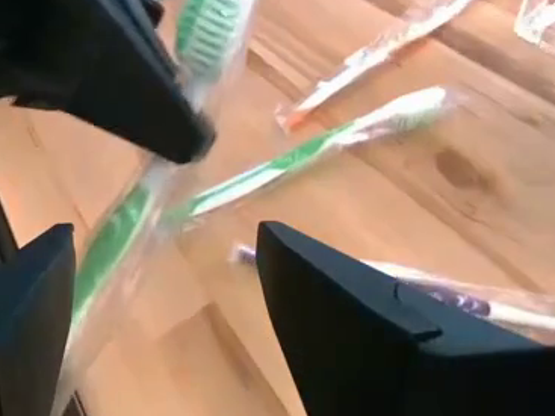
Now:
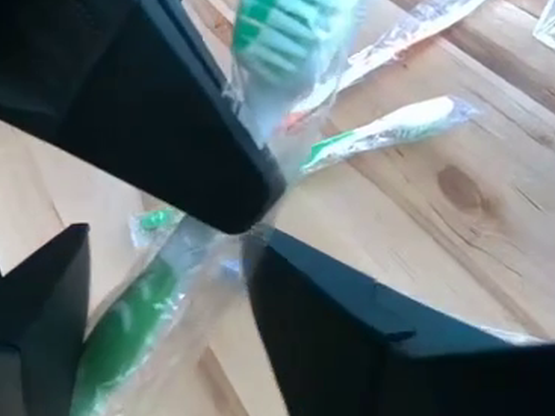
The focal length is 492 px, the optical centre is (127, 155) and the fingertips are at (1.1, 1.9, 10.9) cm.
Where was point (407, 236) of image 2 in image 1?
[410, 215]
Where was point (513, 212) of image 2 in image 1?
[508, 187]
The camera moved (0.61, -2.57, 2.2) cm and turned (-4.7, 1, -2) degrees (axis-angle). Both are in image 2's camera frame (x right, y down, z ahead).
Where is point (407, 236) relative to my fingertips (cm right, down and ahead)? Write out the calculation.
Same point in image 1: (410, 215)
Lens distortion: small
With the camera's turn undone = (410, 215) rotated by (4.7, -1, 2) degrees = (395, 183)
Disparity in y = 183 - 236 = -53 px
Pixels from centre = 183 - 155 = 28 px
Depth = (focal length * move down - pixels from centre * move ahead) / disparity = (492 * (-2.57) - 28 * 2.2) / (-53) = (-1264.44 - 61.6) / (-53) = -1326.04 / (-53) = 25.0 cm
Right of the camera ~ 14.4 cm
Down from the camera ~ 4.2 cm
From the fingertips = (right, down, depth) - fingertips = (14.4, 4.2, 25.0) - (1.1, 1.9, 10.9) = (13.3, 2.3, 14.1) cm
Would the fingertips close on that exact spot? no
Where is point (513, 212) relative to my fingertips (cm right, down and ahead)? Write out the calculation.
Same point in image 1: (508, 187)
Lens distortion: small
With the camera's turn undone = (508, 187) rotated by (4.7, -1, 2) degrees = (493, 159)
Disparity in y = 159 - 212 = -53 px
Pixels from centre = 159 - 155 = 4 px
Depth = (focal length * move down - pixels from centre * move ahead) / disparity = (492 * (-2.57) - 4 * 2.2) / (-53) = (-1264.44 - 8.8) / (-53) = -1273.24 / (-53) = 24.0 cm
Right of the camera ~ 19.1 cm
Down from the camera ~ 2.8 cm
From the fingertips = (right, down, depth) - fingertips = (19.1, 2.8, 24.0) - (1.1, 1.9, 10.9) = (18.0, 0.9, 13.1) cm
Would the fingertips close on that exact spot? no
